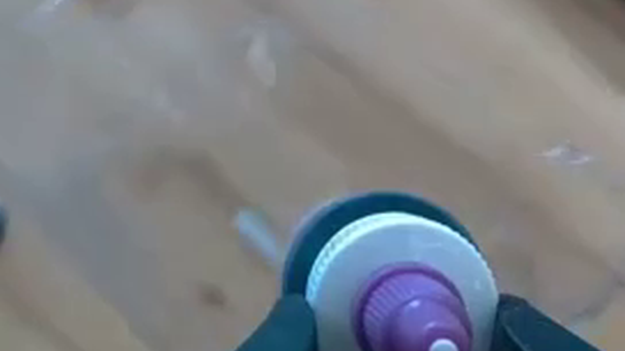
Tell me the distance between the surface at <536, 175> and the surface at <118, 102>. [centimetres] ~23.0 centimeters
From this vantage point, how far off is the surface at <118, 102> in centimetres? ~42.0 centimeters
Checking: how far is the surface at <315, 269> from my camera right now in centimetres? ~11.1 centimeters
dist the surface at <315, 269> to the surface at <407, 74> in centimetres? ~31.6 centimeters
Out of the surface at <536, 175> and the surface at <412, 264>, which is closer in? the surface at <412, 264>
Say whether the surface at <407, 74> is located less than 68 centimeters from the camera that shot this. Reply YES or NO. YES
Could you work out the distance between the surface at <412, 264> and the surface at <603, 125> in centimetres? ~32.7 centimeters
